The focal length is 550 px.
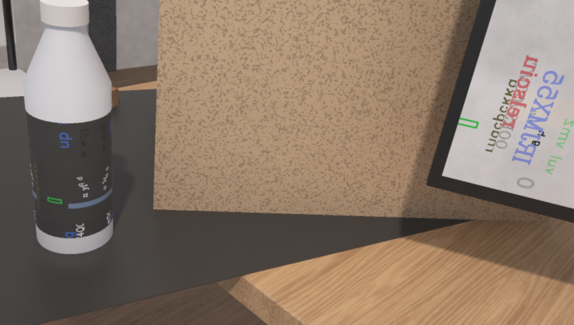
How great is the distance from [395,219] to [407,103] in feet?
0.395

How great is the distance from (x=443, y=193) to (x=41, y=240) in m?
0.359

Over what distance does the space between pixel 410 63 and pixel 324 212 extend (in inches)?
6.25

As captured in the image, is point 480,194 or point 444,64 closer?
point 480,194

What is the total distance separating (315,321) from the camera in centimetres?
39.8

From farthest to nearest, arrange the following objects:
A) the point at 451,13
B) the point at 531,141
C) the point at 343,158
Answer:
1. the point at 343,158
2. the point at 451,13
3. the point at 531,141

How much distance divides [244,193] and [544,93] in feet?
0.850

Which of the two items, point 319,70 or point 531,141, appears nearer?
point 531,141

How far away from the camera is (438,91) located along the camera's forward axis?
47.8 cm

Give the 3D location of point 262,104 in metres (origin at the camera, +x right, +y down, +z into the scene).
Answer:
(-0.020, -0.048, 0.459)

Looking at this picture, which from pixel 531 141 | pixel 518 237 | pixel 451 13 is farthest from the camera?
pixel 518 237

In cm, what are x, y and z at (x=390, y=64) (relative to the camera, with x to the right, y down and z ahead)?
(8.7, -8.2, 45.9)

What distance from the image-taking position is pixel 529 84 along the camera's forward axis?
369mm

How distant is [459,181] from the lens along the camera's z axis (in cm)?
41.2

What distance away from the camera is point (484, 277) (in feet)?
1.550

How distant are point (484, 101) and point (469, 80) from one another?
1.8 centimetres

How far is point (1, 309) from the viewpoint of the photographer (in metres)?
0.366

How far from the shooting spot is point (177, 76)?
1.434ft

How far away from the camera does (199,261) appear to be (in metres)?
0.438

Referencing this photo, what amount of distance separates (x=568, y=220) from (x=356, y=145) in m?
0.179

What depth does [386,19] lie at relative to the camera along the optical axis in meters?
0.440

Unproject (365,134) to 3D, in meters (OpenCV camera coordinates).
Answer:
(0.069, -0.025, 0.488)

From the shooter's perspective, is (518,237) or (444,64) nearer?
(444,64)
